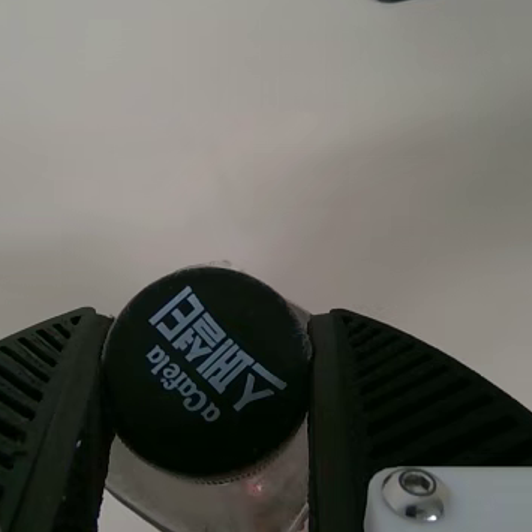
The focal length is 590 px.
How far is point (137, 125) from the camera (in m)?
0.325
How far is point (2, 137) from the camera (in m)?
0.322
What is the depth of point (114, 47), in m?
0.343
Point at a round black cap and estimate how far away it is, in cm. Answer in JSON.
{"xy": [209, 348], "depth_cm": 10.9}
